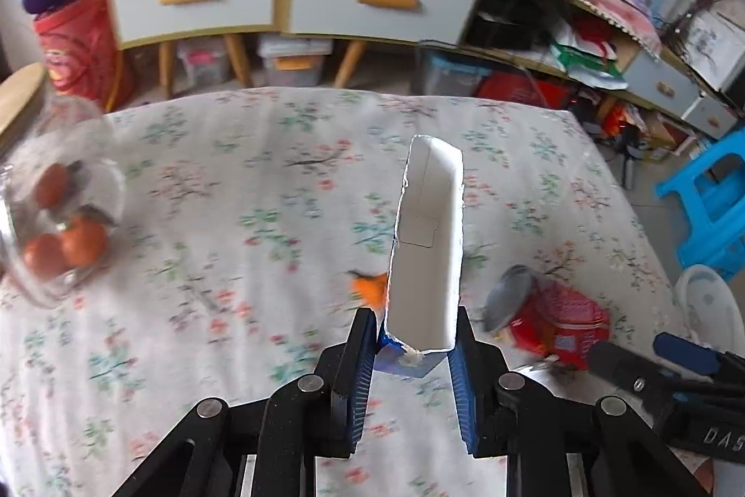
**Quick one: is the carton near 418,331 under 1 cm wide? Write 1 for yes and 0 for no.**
0

